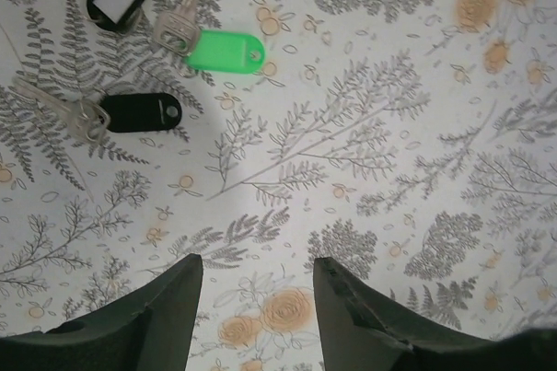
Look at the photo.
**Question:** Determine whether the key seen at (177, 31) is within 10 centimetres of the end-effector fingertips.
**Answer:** no

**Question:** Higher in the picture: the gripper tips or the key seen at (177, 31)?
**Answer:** the key seen at (177, 31)

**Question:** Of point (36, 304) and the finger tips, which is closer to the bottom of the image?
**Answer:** point (36, 304)

